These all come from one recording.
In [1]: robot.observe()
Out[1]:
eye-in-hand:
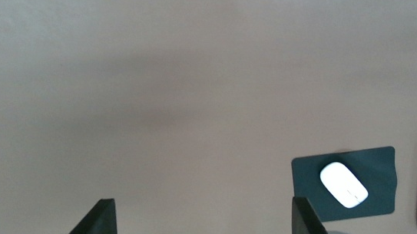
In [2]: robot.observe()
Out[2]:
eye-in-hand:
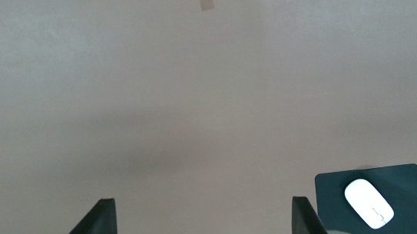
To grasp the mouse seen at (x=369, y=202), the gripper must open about 57 millimeters.
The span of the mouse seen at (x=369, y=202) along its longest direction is 107 millimeters.
